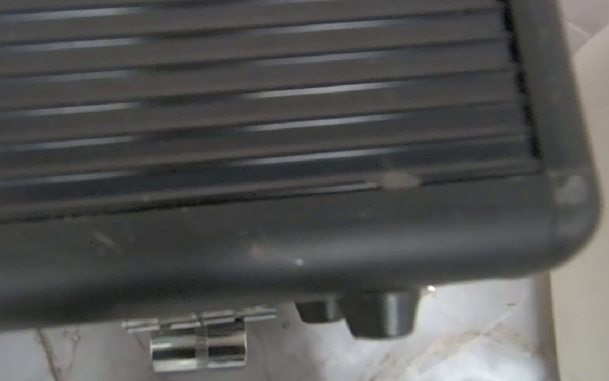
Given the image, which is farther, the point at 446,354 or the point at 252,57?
the point at 446,354

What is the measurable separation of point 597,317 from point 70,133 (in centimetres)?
12.9

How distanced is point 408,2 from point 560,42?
2.6 centimetres

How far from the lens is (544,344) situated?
0.131m

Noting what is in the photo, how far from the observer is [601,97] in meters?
0.117

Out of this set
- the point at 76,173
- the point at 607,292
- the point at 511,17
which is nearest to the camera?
the point at 76,173

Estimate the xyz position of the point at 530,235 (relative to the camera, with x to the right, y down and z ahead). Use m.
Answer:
(0.034, 0.007, 0.066)

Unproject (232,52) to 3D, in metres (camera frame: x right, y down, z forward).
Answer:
(-0.012, -0.021, 0.061)

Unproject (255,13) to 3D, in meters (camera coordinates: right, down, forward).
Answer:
(-0.009, -0.028, 0.063)

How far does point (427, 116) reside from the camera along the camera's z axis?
65mm

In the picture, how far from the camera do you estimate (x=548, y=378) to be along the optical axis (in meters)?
0.129

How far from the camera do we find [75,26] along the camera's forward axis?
2.21 inches

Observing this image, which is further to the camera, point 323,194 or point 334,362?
point 334,362

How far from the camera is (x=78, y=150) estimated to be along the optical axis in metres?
0.051

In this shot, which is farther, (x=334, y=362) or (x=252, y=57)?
(x=334, y=362)

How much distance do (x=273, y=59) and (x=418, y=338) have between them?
0.315 feet

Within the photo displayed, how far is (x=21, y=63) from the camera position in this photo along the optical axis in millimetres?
53

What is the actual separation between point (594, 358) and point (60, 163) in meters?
0.133

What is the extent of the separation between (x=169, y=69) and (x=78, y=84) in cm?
1.5

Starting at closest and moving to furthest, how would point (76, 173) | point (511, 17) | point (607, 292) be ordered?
point (76, 173) < point (511, 17) < point (607, 292)

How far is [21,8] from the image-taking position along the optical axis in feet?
0.179

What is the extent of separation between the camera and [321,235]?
0.187 feet

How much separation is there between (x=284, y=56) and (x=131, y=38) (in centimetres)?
2.5
